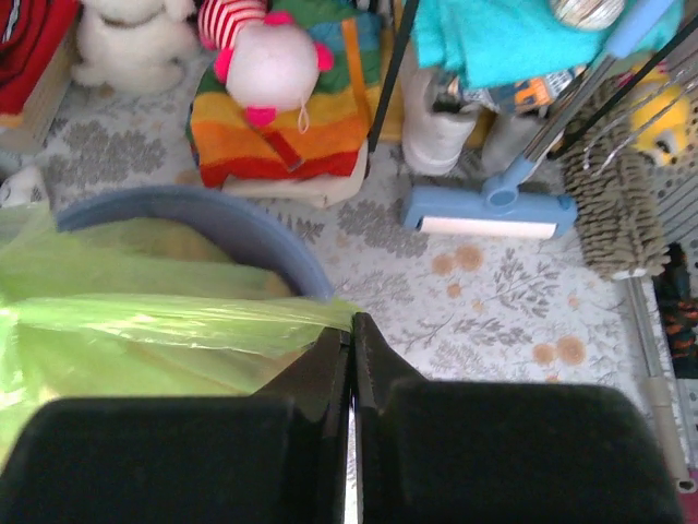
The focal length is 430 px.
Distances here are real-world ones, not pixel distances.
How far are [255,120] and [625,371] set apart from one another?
59.0cm

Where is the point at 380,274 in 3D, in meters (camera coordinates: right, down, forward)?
(0.039, 0.009, 0.569)

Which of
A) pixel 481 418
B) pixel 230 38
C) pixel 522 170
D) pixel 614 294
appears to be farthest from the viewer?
pixel 614 294

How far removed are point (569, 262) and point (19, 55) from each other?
2.395 feet

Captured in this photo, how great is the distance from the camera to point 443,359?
1.778 ft

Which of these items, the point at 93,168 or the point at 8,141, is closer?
the point at 8,141

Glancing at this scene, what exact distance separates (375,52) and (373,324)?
22.53 inches

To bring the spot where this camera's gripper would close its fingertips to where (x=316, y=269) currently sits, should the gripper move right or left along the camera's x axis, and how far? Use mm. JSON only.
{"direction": "left", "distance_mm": 22}

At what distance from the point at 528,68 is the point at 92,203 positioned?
0.364 metres

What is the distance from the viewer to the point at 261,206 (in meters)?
0.586

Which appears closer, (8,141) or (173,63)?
(8,141)

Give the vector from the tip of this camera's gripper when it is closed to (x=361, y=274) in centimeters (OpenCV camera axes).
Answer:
(1.4, -1.0, 41.7)

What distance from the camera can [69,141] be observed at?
1.922 ft

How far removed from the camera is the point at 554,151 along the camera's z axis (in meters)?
0.620

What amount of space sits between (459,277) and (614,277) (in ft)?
0.702

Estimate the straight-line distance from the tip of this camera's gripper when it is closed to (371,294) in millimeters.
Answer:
412

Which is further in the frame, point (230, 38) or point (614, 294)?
point (614, 294)

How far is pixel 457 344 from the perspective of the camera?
54.9 cm

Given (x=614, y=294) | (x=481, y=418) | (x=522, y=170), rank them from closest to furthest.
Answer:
(x=481, y=418) < (x=522, y=170) < (x=614, y=294)

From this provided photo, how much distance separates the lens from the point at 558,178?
2.069 feet

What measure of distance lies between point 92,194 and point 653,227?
0.753 meters

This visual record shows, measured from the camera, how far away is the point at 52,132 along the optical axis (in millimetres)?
587

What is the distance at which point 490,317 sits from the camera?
1.850 feet

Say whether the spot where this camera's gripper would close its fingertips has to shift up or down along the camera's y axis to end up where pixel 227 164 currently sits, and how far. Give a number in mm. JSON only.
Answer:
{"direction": "up", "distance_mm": 148}

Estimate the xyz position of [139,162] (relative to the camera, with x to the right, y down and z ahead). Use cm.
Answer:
(-29.6, -14.8, 58.8)

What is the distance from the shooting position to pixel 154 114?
61.2 cm

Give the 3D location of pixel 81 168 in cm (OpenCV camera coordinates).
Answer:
(-37.1, -13.7, 57.6)
